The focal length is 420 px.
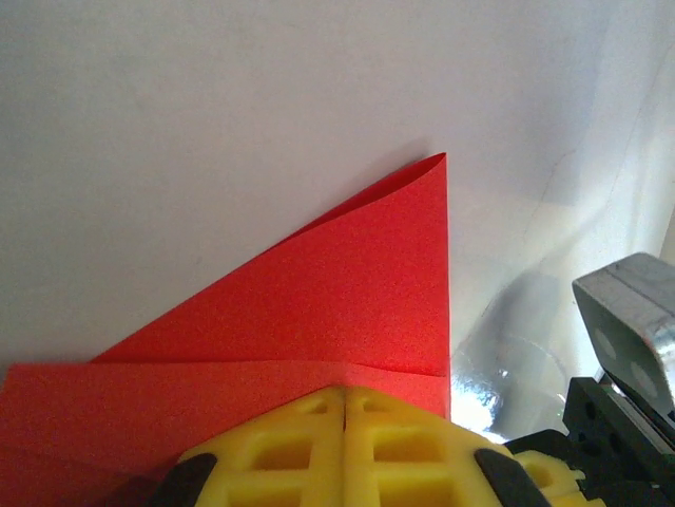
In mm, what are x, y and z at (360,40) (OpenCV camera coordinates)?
(4, -36, 70)

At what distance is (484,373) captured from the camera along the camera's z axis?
160mm

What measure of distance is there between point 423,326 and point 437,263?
1.7 centimetres

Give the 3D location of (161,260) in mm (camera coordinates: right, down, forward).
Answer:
(-24, 1, 55)

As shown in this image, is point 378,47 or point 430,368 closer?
point 378,47

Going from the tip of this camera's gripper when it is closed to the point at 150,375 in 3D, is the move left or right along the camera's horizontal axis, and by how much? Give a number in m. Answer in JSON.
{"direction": "left", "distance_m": 0.028}

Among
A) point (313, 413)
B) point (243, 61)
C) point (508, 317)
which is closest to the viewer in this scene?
point (243, 61)

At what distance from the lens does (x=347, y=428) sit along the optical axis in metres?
0.07

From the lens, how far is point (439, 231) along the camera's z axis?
101mm

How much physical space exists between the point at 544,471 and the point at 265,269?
5.11 inches

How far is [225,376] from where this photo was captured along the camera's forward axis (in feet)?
0.23

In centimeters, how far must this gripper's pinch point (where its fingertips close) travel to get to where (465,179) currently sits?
6.4

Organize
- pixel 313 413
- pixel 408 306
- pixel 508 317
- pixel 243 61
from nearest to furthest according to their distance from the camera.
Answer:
pixel 243 61 → pixel 313 413 → pixel 408 306 → pixel 508 317

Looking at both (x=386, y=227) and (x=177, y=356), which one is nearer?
(x=177, y=356)

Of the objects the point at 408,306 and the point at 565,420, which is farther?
the point at 565,420

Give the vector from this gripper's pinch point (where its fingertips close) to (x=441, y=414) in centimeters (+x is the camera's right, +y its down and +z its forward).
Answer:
(3.0, 1.5, 3.4)

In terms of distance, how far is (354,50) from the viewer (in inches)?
2.73

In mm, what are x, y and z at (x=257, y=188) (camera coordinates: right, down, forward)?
(-12, -10, 63)

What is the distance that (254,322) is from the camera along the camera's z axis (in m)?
0.07

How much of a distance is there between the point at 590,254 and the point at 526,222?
0.11 m

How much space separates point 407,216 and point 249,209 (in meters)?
0.04

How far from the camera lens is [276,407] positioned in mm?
79

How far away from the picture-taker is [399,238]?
91 millimetres

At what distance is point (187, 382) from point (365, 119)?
0.05 m

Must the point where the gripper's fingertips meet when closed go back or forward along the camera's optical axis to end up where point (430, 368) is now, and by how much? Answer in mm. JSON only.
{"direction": "forward", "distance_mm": 23}

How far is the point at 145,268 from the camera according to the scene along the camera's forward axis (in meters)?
0.05
